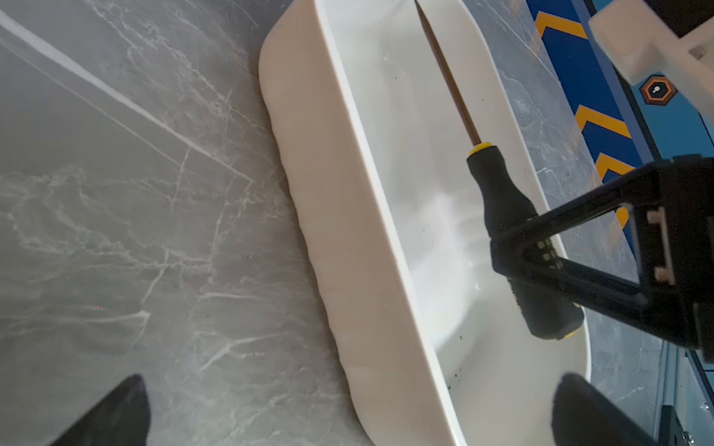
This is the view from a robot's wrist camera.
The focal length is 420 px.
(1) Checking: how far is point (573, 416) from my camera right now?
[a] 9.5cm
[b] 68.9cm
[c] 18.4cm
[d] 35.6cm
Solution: a
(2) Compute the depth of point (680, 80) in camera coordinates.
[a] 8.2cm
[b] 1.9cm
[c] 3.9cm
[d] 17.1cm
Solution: d
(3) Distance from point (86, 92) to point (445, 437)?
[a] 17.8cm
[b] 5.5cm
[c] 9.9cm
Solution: a
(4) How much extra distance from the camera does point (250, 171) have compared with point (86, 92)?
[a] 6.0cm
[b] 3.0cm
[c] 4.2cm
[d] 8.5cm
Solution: c
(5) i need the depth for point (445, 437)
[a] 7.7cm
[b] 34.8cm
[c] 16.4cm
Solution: c
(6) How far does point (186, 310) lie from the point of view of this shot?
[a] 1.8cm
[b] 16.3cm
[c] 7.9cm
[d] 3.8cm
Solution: b
